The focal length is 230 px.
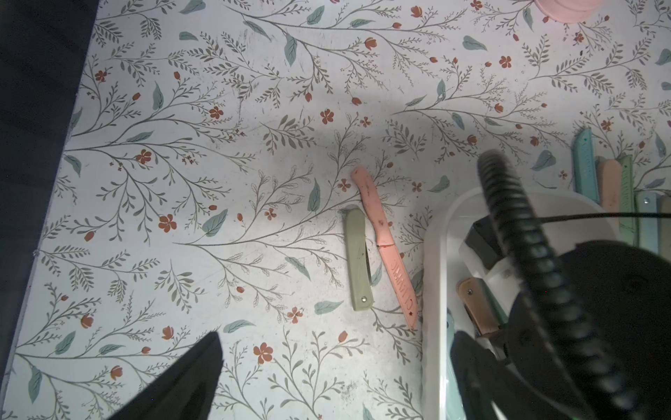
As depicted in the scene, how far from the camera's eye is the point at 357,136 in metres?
0.276

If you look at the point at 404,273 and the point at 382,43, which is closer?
the point at 404,273

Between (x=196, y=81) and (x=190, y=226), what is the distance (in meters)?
0.161

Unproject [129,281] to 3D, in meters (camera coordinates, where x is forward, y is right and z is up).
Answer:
(0.244, -0.214, -0.071)

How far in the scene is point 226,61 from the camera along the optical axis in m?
0.281

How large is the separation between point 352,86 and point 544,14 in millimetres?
276

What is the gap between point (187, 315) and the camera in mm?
242

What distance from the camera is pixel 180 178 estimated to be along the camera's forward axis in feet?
0.854

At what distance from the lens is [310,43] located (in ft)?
0.946

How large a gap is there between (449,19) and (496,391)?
37.6 centimetres

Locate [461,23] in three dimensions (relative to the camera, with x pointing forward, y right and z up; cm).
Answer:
(30.1, 16.3, 22.3)

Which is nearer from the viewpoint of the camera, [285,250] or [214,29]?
[285,250]

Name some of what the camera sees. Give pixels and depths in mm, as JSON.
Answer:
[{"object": "green folded knife", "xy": [357, 261], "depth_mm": 248}, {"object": "pink knife", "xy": [385, 247], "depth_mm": 255}, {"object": "floral mat", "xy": [217, 146], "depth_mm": 267}]

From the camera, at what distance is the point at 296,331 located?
24.5 cm

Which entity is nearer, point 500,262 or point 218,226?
point 500,262

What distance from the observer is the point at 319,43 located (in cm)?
28.9

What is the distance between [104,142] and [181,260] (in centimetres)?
15.3

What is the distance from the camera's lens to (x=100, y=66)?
0.273 meters
